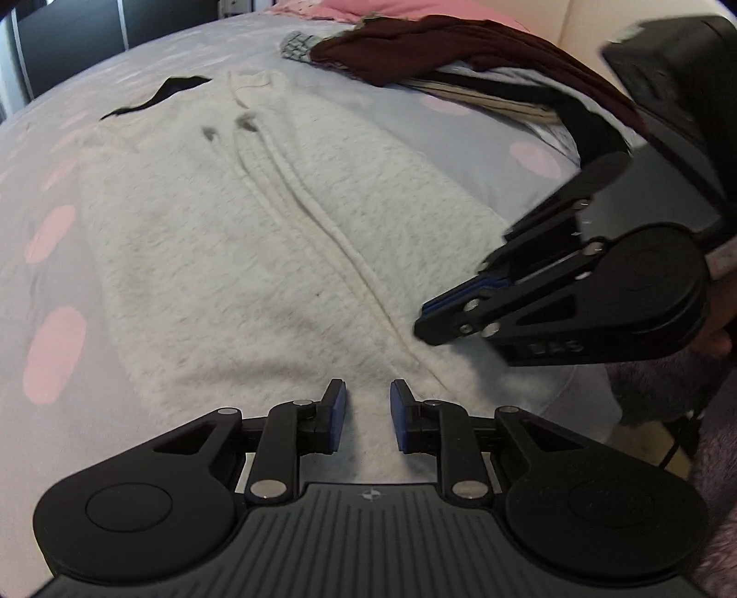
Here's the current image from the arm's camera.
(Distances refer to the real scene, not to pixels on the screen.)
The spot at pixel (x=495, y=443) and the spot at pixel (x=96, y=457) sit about 19.0cm from each other.
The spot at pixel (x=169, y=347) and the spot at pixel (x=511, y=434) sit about 14.5cm from each other.
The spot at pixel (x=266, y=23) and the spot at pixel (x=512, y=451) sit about 125.5cm from each other.
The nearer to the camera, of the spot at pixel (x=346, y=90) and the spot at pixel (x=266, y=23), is the spot at pixel (x=346, y=90).
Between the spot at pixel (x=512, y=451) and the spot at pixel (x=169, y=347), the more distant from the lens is the spot at pixel (x=169, y=347).
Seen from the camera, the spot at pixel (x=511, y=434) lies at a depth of 8.0cm.
